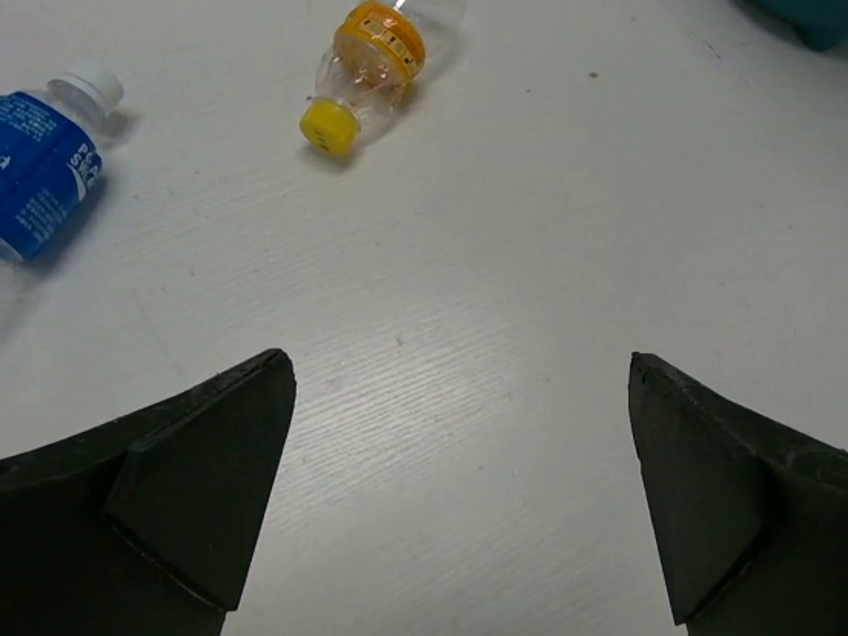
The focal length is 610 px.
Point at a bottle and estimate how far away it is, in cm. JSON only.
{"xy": [404, 23], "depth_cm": 37.0}
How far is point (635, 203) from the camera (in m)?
0.415
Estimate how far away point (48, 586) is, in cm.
6.8
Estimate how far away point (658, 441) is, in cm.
12.3
